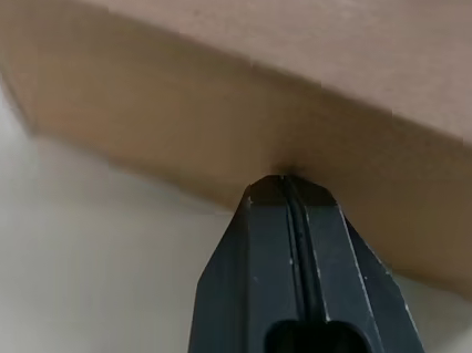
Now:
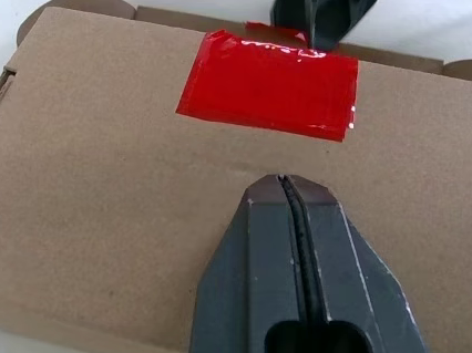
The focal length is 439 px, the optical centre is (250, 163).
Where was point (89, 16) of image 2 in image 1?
out of view
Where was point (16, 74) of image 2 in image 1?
out of view
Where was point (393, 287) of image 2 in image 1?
on the gripper
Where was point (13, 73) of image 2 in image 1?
out of view
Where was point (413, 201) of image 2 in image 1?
out of view
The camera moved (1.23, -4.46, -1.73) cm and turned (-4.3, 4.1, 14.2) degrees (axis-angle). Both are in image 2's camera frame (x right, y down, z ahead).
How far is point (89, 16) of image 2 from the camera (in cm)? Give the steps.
Same point in image 1: out of view, so can't triangulate
Estimated depth ~ 13.3 cm
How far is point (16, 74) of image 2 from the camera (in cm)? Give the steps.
Same point in image 1: out of view, so can't triangulate
Estimated depth ~ 12.1 cm
